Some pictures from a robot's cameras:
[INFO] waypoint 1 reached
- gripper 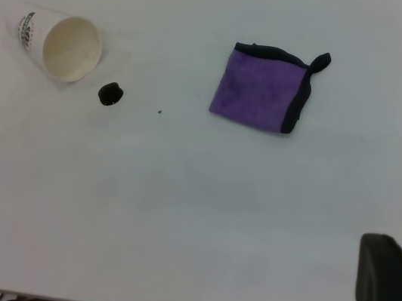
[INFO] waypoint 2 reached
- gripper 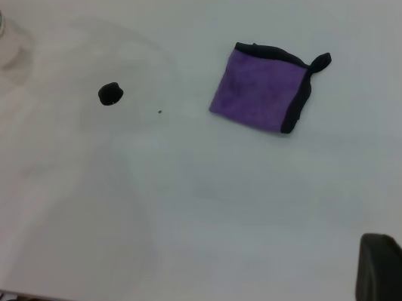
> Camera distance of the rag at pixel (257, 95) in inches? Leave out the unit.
23.2
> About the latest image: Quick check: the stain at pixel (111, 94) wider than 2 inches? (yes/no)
no
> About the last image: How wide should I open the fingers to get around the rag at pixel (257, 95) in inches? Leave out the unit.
4.7
